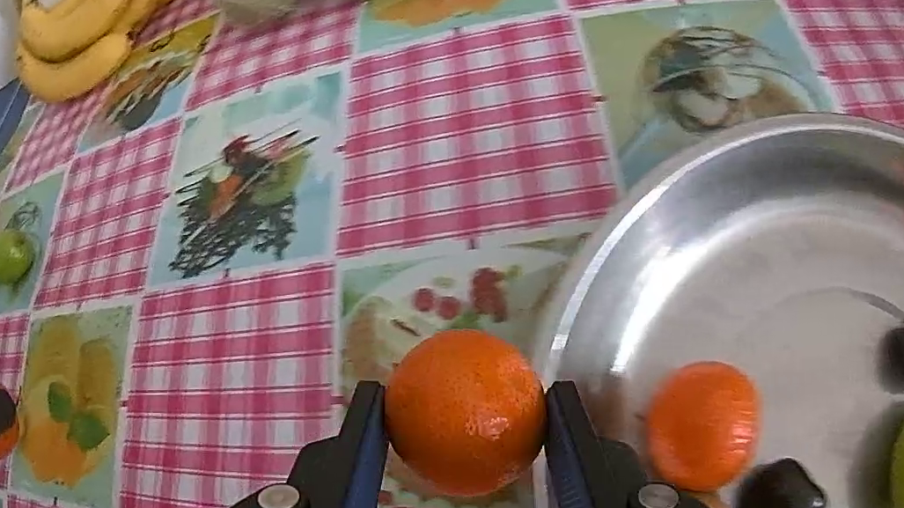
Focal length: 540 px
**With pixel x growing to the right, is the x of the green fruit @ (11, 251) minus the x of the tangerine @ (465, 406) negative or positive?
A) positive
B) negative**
B)

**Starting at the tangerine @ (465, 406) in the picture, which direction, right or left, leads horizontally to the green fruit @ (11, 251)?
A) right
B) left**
B)

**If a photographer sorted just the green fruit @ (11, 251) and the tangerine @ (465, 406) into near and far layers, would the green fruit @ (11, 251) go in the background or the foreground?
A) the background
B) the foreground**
A)

